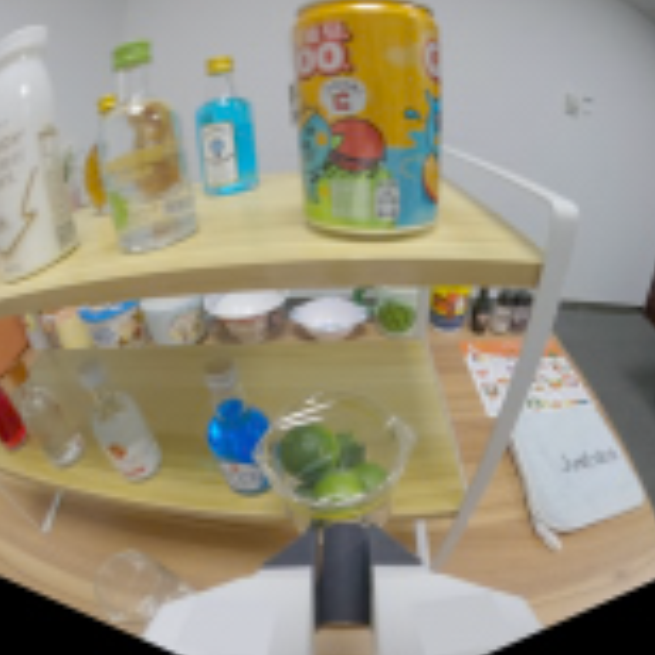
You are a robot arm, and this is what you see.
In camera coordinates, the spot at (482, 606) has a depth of 2.4 inches.
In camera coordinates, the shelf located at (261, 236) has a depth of 5.7 inches.
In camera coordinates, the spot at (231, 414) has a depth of 8.0 inches.
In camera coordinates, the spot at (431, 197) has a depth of 5.1 inches.
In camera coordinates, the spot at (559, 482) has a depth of 13.8 inches.
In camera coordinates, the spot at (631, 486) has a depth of 12.7 inches.
